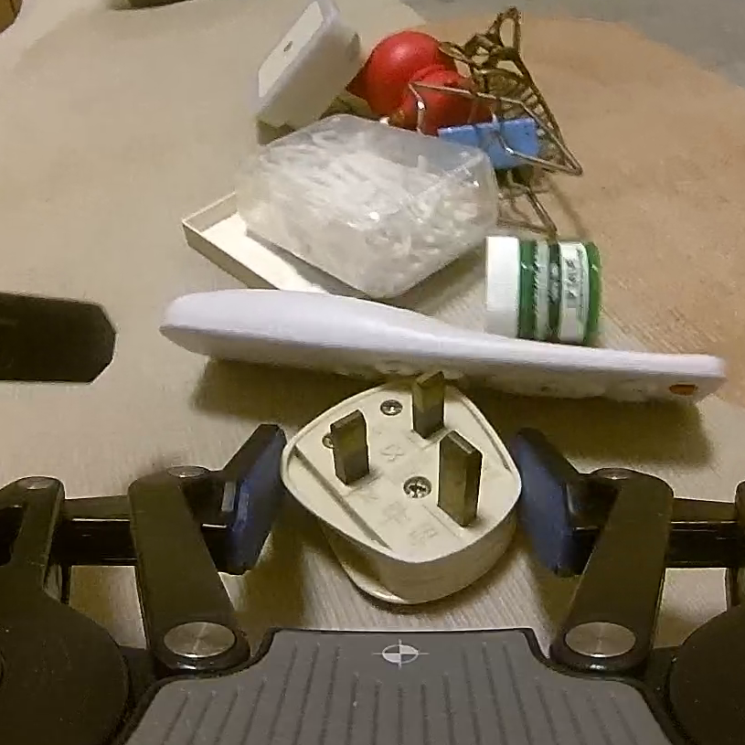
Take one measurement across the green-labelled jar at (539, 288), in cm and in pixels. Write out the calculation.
Physical size ≈ 3.3 cm
Endpoints: (485, 286), (601, 292)
Apparent size = √((601 - 485)² + (292 - 286)²) = 116 px
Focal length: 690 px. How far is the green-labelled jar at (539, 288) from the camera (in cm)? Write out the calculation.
Depth = focal length · physical size / apparent size = 690 · 3.3 / 116 = 19.6 cm
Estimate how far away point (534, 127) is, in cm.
26.5
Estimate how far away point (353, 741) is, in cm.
4.5
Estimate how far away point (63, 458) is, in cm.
17.7
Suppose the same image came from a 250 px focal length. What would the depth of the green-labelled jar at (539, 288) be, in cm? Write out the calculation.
Depth = focal length · physical size / apparent size = 250 · 3.3 / 116 = 7.1 cm
